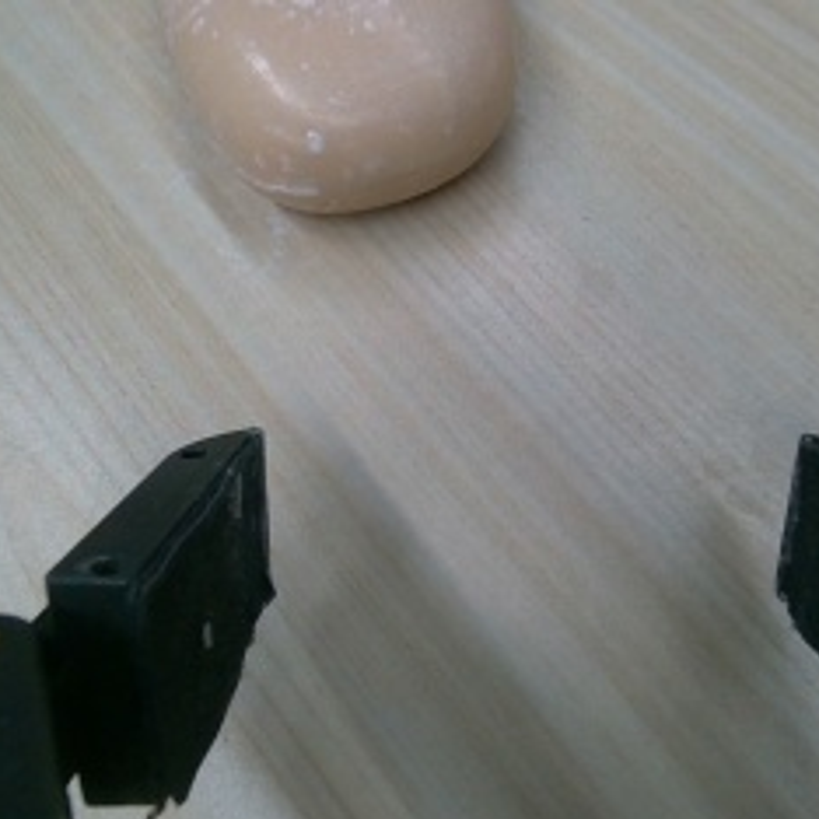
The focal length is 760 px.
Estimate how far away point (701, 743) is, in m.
0.11
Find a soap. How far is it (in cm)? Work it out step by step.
Location: (351, 92)
Opposite edges: (194, 106), (509, 106)
Size in pixels = 509 - 194 = 315 px
Actual size: about 5.3 cm
Distance = focal length * actual size / size in pixels = 760 * 5.3 / 315 = 12.8 cm
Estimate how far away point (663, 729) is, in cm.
11.0
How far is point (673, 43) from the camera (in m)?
0.14
